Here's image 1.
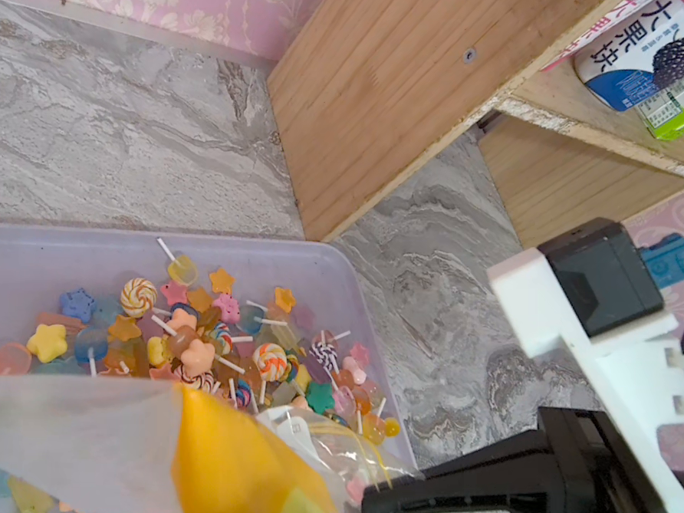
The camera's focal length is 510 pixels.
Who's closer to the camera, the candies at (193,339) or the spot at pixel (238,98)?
The candies at (193,339).

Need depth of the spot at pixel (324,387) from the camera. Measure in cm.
Approximately 40.2 centimetres.

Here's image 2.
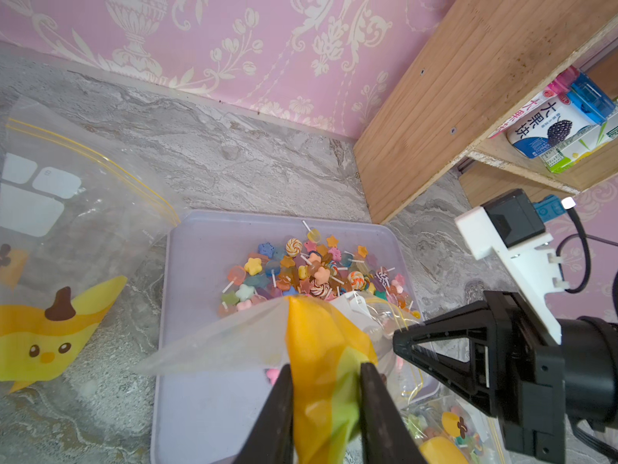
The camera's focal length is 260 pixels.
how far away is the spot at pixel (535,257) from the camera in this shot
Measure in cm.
Approximately 16.4 centimetres.

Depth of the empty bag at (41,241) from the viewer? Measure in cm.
Approximately 21.5 centimetres.

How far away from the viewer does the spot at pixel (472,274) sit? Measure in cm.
Approximately 56.6 centimetres.

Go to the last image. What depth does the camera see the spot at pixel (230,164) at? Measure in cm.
Approximately 43.0 centimetres.

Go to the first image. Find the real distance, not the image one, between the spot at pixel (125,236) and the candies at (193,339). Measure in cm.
Approximately 9.2 centimetres.

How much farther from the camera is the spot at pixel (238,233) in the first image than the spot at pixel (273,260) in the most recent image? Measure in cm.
7.6 centimetres.

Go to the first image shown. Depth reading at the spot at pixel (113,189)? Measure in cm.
Approximately 38.3 centimetres.

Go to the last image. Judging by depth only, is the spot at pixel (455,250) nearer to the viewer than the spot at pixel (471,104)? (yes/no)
No.

